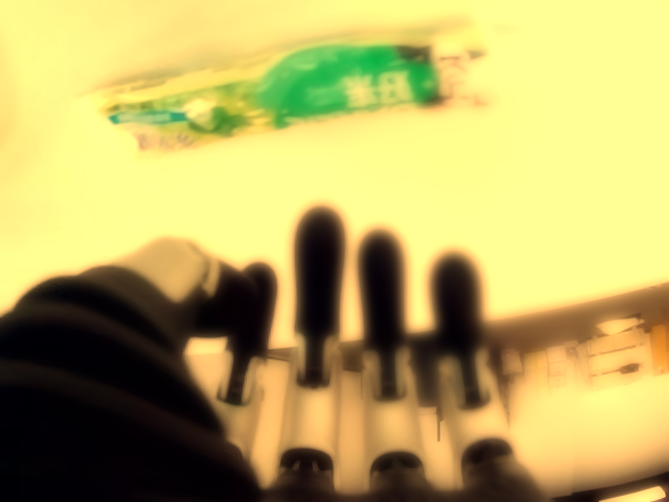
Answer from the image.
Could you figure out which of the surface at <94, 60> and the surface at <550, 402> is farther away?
Of the two, the surface at <94, 60> and the surface at <550, 402>, the farther is the surface at <550, 402>.
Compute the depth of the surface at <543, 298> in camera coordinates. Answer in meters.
The surface at <543, 298> lies at roughly 0.44 m from the camera.
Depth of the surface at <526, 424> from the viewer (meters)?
The distance between the camera and the surface at <526, 424> comes out to 5.48 m.
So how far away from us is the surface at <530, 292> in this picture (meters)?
The camera sees the surface at <530, 292> at a depth of 0.42 m.
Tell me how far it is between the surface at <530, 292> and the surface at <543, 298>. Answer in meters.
Going straight from the surface at <530, 292> to the surface at <543, 298> covers 0.03 m.
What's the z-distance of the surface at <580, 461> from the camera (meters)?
Seen from the camera, the surface at <580, 461> lies at a depth of 4.69 m.
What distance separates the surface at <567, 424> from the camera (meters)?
Along the camera's viewing axis, the surface at <567, 424> is 5.07 m out.
